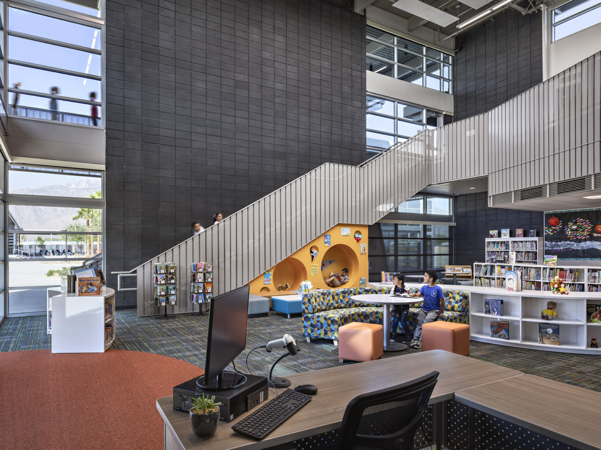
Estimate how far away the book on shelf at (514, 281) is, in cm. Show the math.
Edges: (513, 270), (513, 291)
Real span ≈ 35.2 cm
Span in pixels = 291 - 270 = 21 px
Focal length ≈ 400 px
Depth = focal length × real span / span in pixels = 400 × 35.2 / 21 = 670.5 cm
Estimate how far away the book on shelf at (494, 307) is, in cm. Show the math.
Edges: (484, 307), (503, 307)
Real span ≈ 32.1 cm
Span in pixels = 503 - 484 = 19 px
Depth = focal length × real span / span in pixels = 400 × 32.1 / 19 = 675.8 cm
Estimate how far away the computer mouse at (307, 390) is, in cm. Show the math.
Edges: (295, 387), (317, 391)
Real span ≈ 13.2 cm
Span in pixels = √((317 - 295)² + (391 - 387)²) = 22 px
Depth = focal length × real span / span in pixels = 400 × 13.2 / 22 = 240.0 cm
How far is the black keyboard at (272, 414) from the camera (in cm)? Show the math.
Edges: (244, 434), (304, 394)
Real span ≈ 35.3 cm
Span in pixels = √((304 - 244)² + (434 - 394)²) = 72 px
Depth = focal length × real span / span in pixels = 400 × 35.3 / 72 = 196.1 cm
